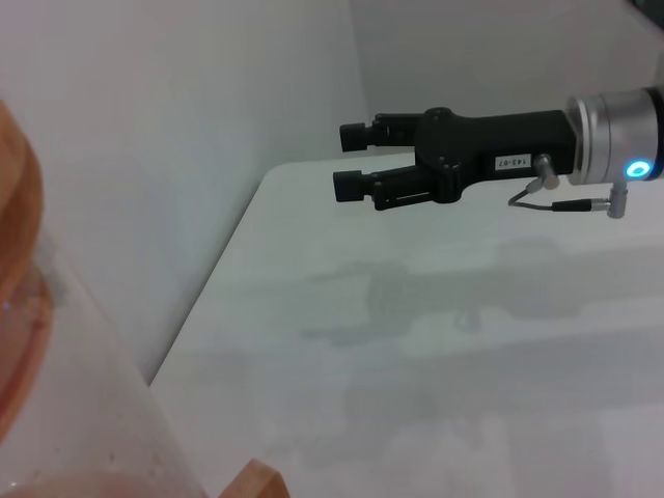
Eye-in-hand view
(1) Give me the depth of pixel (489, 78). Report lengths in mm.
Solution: Its depth is about 947 mm.
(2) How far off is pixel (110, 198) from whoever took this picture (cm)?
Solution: Its depth is about 45.3 cm.
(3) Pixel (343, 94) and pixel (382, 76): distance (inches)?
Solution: ~2.6 in
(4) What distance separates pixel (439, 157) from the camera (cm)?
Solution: Pixel (439, 157) sits about 31.8 cm away.
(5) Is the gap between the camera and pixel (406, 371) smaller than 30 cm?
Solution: Nope.
